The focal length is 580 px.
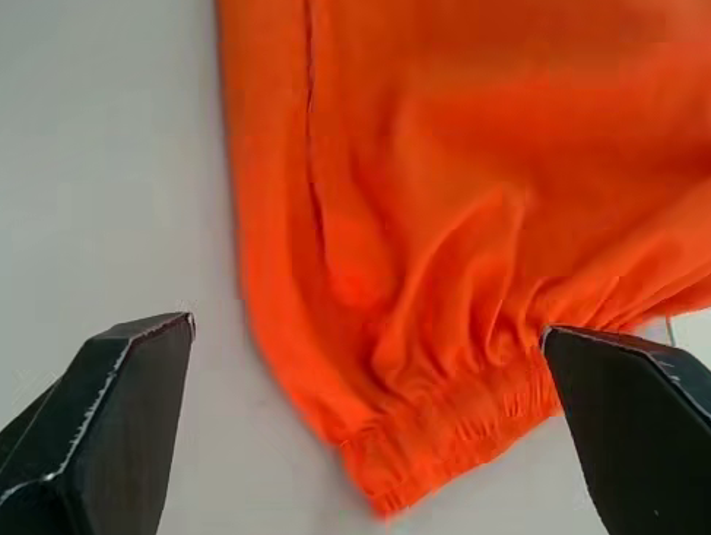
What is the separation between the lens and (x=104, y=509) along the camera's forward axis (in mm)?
60

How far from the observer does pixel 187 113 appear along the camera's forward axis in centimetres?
19.7

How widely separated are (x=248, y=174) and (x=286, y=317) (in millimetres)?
49

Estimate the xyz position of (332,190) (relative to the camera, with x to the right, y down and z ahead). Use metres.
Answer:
(-0.008, -0.025, 0.188)

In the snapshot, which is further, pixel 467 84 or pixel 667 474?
pixel 467 84

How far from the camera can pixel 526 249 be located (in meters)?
0.189

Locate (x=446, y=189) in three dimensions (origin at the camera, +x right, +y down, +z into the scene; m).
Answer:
(0.028, -0.024, 0.184)

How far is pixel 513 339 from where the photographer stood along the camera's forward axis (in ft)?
0.603

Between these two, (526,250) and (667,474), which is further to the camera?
(526,250)

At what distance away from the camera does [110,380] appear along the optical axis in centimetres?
6.5

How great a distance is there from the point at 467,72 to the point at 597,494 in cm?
14.1

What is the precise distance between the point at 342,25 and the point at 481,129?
0.188ft

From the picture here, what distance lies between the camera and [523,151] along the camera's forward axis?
19.6 cm

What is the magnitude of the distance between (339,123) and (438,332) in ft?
0.245

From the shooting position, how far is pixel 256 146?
191mm

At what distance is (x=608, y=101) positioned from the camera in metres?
0.198

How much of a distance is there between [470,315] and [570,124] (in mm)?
72

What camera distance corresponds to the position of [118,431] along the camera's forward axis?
6.5cm

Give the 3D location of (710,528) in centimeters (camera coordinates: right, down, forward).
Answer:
(3.9, 2.9, 6.3)

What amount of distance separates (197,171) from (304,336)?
0.219 feet
